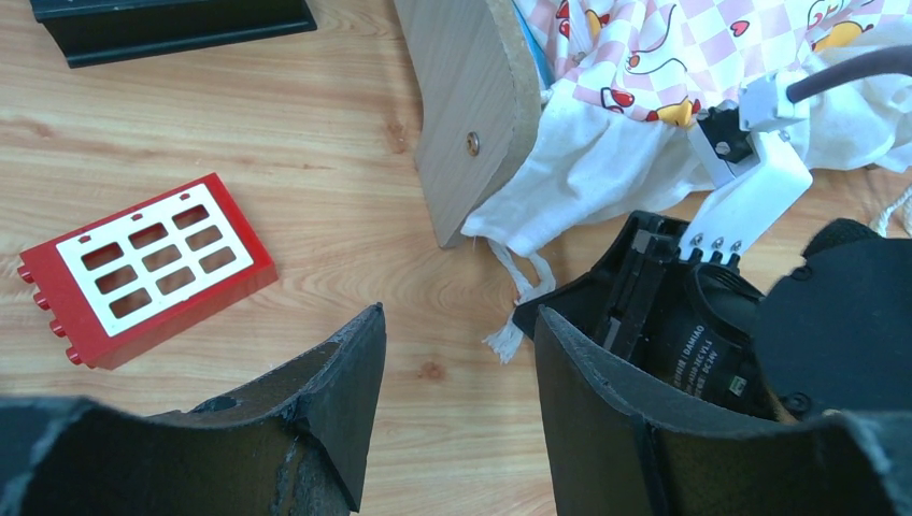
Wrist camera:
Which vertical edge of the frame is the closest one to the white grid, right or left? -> Left
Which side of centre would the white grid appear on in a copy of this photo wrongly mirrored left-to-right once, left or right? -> Right
